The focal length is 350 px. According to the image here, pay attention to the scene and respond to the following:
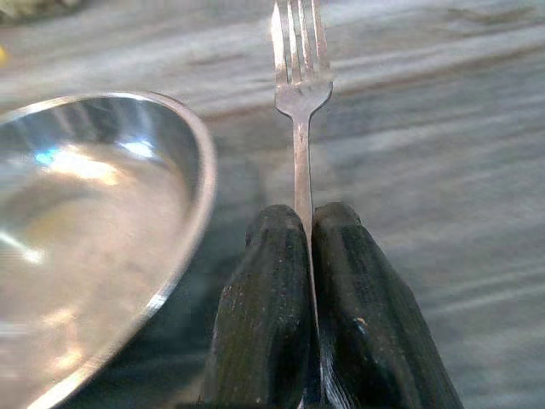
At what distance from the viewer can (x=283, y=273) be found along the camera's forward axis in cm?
6.6

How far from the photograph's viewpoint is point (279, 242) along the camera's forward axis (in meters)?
0.074

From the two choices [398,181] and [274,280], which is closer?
[274,280]

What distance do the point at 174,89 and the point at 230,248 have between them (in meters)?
0.141

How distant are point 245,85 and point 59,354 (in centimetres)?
17.1

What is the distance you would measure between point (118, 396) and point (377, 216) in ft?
0.359

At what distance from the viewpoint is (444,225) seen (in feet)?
0.426

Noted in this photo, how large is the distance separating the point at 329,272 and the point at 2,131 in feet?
0.609

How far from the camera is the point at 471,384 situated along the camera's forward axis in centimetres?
9.6

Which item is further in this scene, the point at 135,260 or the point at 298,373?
the point at 135,260

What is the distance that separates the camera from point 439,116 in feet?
0.563

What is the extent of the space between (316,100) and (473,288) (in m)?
0.092

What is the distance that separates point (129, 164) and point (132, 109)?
26 millimetres

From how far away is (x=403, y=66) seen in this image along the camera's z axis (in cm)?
20.6

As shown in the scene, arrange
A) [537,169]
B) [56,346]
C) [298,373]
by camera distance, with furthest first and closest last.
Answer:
[537,169], [56,346], [298,373]

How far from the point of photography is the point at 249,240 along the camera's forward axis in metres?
0.086

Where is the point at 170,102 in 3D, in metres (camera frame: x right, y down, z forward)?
(-0.046, -0.044, 0.155)

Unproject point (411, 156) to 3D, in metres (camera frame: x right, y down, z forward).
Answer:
(0.063, -0.020, 0.156)

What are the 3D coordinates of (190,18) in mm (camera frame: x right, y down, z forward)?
(-75, -166, 312)

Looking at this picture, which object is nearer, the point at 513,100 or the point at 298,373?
the point at 298,373

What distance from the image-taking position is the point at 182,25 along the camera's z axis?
303mm

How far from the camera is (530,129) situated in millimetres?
157

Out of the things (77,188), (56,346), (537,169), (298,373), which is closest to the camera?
(298,373)
